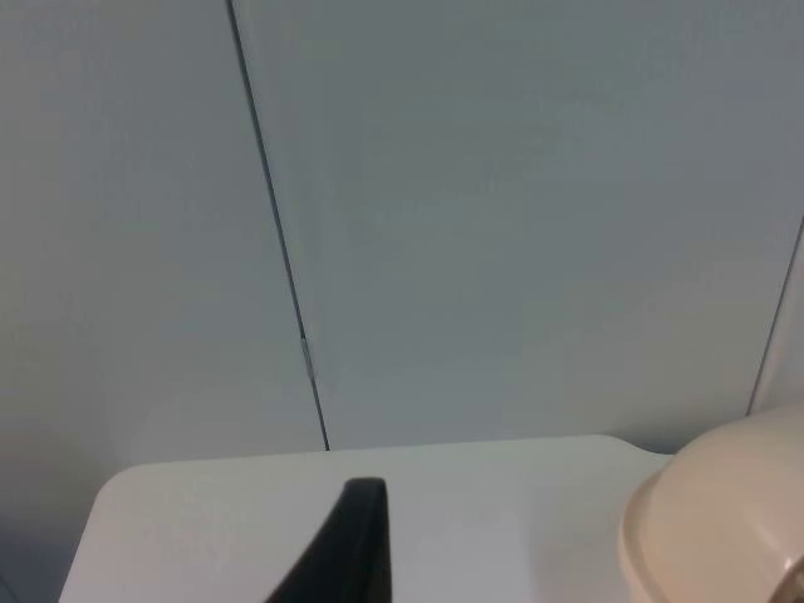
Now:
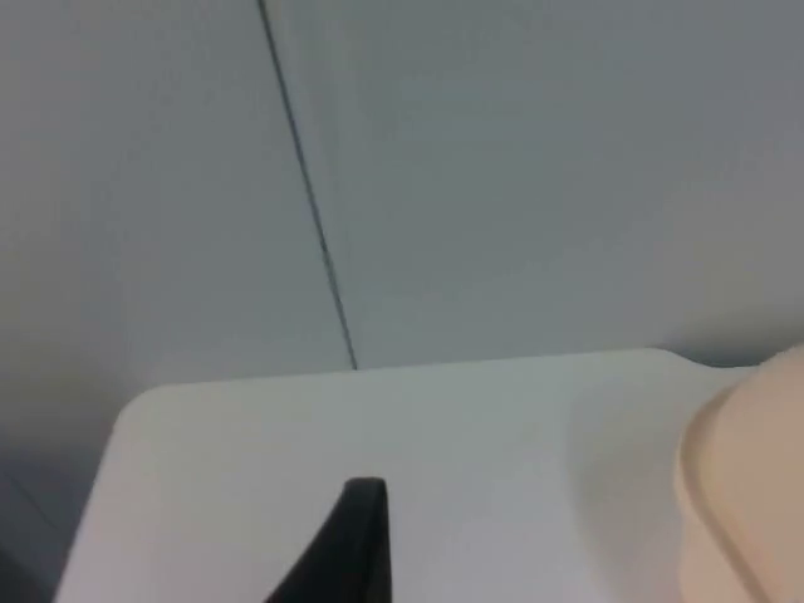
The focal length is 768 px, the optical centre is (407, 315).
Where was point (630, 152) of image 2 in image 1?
[577, 259]
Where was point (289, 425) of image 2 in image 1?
[263, 504]
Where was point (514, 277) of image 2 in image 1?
[477, 366]
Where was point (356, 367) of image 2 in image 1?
[329, 448]
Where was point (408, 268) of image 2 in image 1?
[381, 356]
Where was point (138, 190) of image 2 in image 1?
[138, 281]
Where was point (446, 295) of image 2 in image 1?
[415, 383]
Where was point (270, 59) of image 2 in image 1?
[266, 172]
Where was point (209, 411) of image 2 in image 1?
[186, 491]
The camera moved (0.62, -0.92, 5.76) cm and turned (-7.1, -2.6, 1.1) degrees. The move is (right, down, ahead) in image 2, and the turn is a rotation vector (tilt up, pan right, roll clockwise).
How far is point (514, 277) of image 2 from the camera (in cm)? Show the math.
Same point in image 1: (477, 366)
Lens distortion: small
With the camera's turn undone = (477, 366) rotated by (7.1, 2.6, -1.1) degrees = (512, 269)
Disparity in y = 269 - 277 = -8 px, too small to triangulate
Estimated depth ≈ 61.5 cm
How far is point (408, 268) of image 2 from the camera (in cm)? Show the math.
Same point in image 1: (381, 356)
Lens distortion: small
With the camera's turn undone = (381, 356) rotated by (7.1, 2.6, -1.1) degrees = (416, 261)
Disparity in x = 416 - 408 = 8 px, too small to triangulate
Estimated depth ≈ 60.7 cm
